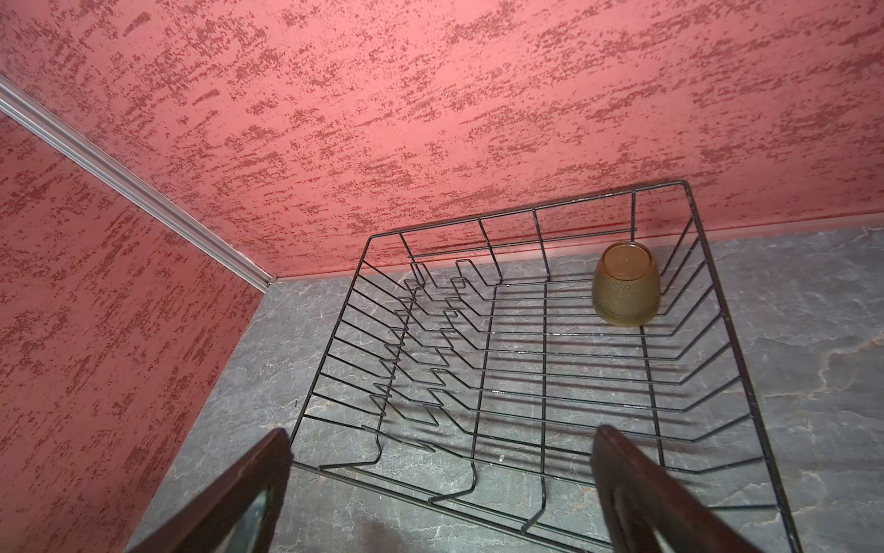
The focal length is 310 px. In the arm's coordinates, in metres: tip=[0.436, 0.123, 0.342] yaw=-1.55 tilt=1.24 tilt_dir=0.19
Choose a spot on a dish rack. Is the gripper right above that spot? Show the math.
Dish rack: at (474, 375)
Where the gripper would land: (572, 528)
Gap right in the image ~ -0.087 m
Gap up in the image ~ 0.166 m
Image right, in the arm's axes = (cos(yaw), sin(yaw)) = (cos(-1.55), sin(-1.55)) = (0.021, -1.000)
Image up, in the arm's axes = (-sin(yaw), cos(yaw)) = (1.000, 0.021)
Move = gap right * image right + gap up * image up = -0.087 * (0.021, -1.000) + 0.166 * (1.000, 0.021) = (0.164, 0.090) m
Goal = tip + move = (0.436, 0.123) + (0.164, 0.090) = (0.600, 0.213) m
Length of the move = sqrt(0.164**2 + 0.090**2) = 0.187 m
Lined up (within 0.02 m)? 0.187 >= 0.02, so no
